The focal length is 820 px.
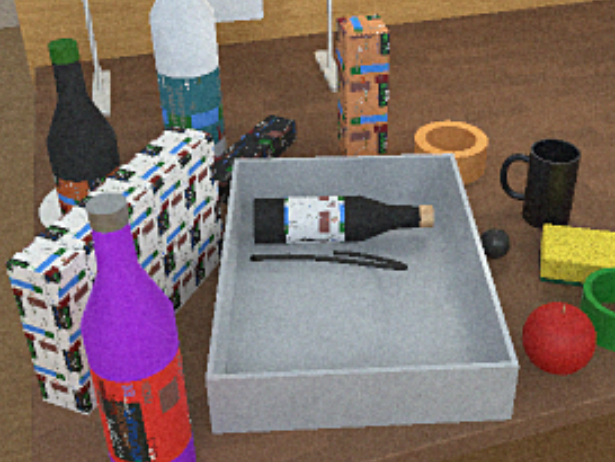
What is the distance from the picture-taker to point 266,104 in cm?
140.9

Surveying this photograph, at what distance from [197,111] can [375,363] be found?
47.6 centimetres

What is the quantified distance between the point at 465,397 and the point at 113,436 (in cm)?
33.2

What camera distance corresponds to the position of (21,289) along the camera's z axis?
0.794m

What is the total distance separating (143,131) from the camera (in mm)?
1343

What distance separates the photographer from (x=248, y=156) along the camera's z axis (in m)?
1.200

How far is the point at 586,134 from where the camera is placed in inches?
51.21

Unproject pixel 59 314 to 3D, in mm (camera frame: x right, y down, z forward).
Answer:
(-229, 76, 791)

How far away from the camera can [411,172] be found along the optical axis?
1129 millimetres

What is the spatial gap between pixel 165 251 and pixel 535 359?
0.417 meters

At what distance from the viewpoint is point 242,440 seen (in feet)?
2.740

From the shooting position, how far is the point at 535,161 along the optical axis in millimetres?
1053

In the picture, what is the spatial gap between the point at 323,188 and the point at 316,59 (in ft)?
1.571

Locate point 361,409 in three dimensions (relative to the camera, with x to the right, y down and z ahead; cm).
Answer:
(5.4, 17.5, 82.7)

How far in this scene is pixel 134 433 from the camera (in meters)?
0.735

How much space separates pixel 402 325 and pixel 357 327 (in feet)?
0.170

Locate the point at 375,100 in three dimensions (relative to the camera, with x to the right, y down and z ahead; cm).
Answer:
(9.8, -19.0, 118.8)
